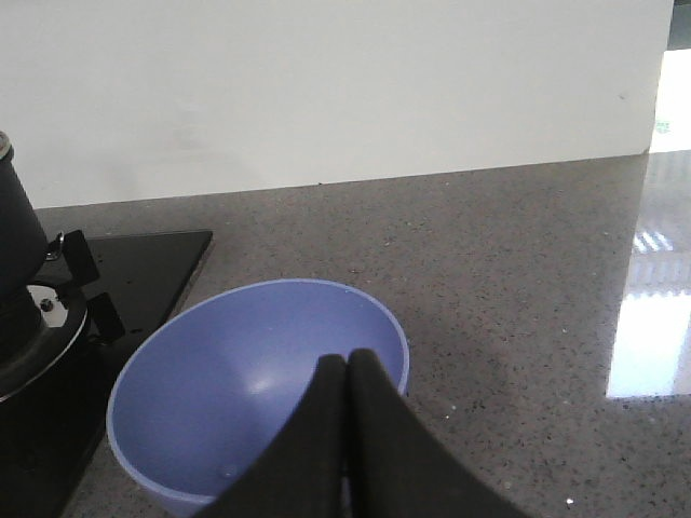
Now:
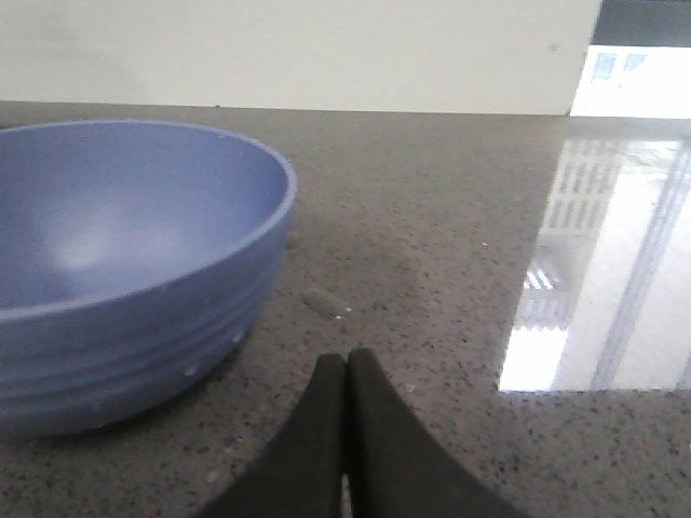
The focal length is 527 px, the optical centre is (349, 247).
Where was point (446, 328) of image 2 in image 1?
[533, 425]
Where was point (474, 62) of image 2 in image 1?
[548, 116]
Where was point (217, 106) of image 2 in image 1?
[320, 183]
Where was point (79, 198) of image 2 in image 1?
[252, 337]
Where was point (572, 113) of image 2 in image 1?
[651, 151]
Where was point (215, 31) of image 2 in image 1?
[313, 124]
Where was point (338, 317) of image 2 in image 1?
[447, 417]
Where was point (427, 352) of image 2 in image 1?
[519, 450]
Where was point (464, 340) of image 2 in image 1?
[549, 437]
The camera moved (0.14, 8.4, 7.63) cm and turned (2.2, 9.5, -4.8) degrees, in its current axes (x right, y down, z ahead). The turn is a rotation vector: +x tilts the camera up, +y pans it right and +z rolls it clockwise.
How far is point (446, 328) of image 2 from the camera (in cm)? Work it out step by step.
In image 1: (533, 425)
Lens distortion: small
Without the rotation = (533, 425) rotated by (-2.2, -9.5, 4.8) degrees = (426, 451)
Parallax in y = 451 - 328 = 123 px
Pixels from centre = 451 - 247 = 204 px
Depth = (focal length * move down - pixels from centre * move ahead) / parallax = (527 * 8.4 - 204 * 7.63) / 123 = (4426.8 - 1556.52) / 123 = 2870.28 / 123 = 23.3 cm
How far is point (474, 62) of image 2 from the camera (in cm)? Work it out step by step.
In image 1: (548, 116)
Lens distortion: small
Without the rotation = (548, 116) rotated by (-2.2, -9.5, 4.8) degrees = (461, 156)
Parallax in y = 156 - 62 = 94 px
Pixels from centre = 156 - 247 = -91 px
Depth = (focal length * move down - pixels from centre * move ahead) / parallax = (527 * 8.4 - (-91) * 7.63) / 94 = (4426.8 - (-694.33)) / 94 = 5121.13 / 94 = 54.5 cm
